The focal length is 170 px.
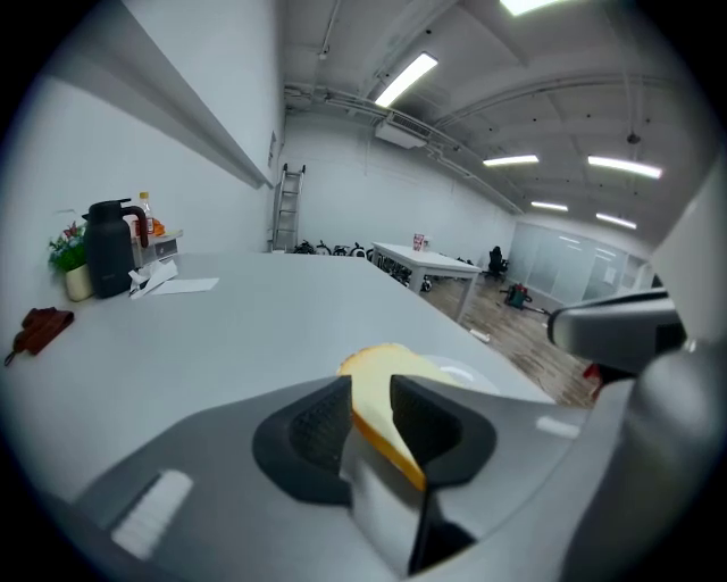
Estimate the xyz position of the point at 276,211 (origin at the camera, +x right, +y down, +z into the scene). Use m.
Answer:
(-1.614, -1.437, 2.738)

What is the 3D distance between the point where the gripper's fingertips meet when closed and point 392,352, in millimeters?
55

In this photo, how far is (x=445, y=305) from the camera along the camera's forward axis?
2271 mm

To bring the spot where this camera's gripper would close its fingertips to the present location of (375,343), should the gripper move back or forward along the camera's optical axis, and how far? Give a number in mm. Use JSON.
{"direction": "forward", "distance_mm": 123}

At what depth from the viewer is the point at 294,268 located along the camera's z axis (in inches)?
19.55

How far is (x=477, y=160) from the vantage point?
10.829 ft

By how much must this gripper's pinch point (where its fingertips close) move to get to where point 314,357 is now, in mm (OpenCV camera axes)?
(-70, 26, 83)

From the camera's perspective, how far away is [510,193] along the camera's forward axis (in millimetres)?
4058

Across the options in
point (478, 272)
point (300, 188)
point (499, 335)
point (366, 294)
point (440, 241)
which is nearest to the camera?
point (366, 294)

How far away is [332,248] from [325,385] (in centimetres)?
345.4

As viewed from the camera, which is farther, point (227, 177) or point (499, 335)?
point (499, 335)

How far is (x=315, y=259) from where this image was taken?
2.072ft

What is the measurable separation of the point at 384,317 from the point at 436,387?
0.235 m

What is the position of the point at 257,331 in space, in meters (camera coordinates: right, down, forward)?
(-0.153, 0.056, 0.215)

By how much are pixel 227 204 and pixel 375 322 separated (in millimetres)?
1732

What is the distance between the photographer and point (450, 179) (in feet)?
11.878

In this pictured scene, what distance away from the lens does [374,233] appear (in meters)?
3.521

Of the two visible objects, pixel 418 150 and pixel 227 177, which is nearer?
pixel 227 177

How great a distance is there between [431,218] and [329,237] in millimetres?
2448

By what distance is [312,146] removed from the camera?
2.547m

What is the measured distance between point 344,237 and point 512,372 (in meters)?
3.448

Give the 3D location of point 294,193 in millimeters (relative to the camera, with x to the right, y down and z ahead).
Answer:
(-1293, -1777, 2747)

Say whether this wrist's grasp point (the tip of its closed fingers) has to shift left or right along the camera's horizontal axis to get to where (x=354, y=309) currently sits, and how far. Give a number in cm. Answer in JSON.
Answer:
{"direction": "left", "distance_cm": 2.8}

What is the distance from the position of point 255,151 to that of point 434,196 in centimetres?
375.0

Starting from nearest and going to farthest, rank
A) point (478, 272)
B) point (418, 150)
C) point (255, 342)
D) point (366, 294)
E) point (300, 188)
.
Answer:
point (255, 342) < point (366, 294) < point (478, 272) < point (300, 188) < point (418, 150)

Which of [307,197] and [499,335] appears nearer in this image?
[499,335]

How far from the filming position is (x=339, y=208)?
3125mm
